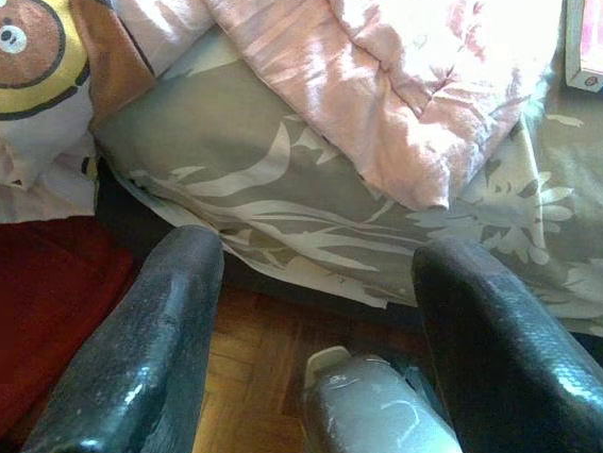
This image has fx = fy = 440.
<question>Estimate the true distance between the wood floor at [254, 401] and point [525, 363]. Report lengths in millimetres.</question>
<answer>That's roughly 610 mm.</answer>
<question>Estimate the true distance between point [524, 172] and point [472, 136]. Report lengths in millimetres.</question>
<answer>That's roughly 51 mm.</answer>
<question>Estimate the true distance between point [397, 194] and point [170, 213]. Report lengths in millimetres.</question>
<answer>That's roughly 231 mm.</answer>
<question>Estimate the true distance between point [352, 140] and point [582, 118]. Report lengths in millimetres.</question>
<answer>That's roughly 145 mm.</answer>
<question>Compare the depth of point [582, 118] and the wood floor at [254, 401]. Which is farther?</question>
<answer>The wood floor at [254, 401] is further.</answer>
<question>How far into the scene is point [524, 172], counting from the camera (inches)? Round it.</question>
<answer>It's about 10 in away.</answer>
